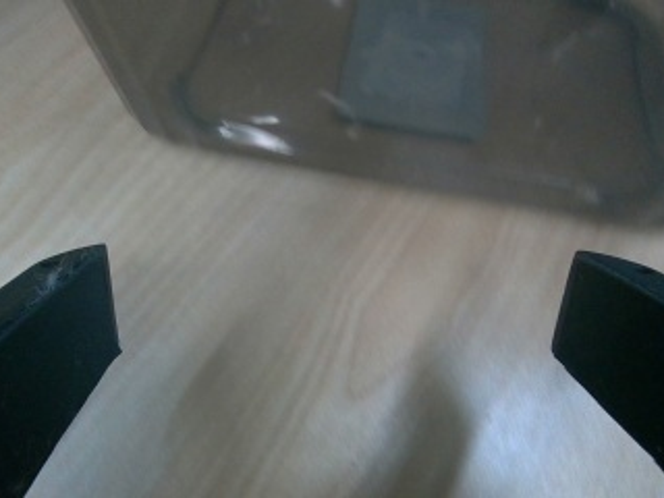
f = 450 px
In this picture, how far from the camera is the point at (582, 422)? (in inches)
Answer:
That's 4.8 in.
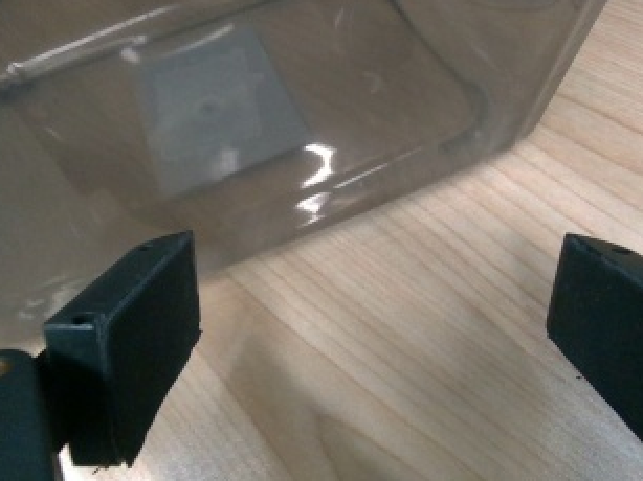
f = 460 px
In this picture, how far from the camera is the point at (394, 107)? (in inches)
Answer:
That's 6.0 in.
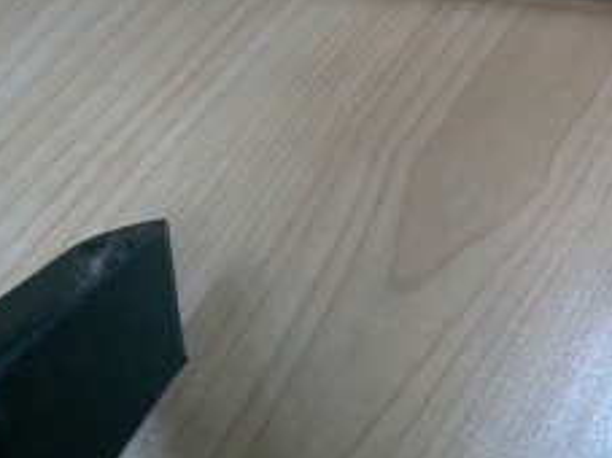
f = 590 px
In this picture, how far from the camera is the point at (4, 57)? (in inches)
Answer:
That's 5.3 in.
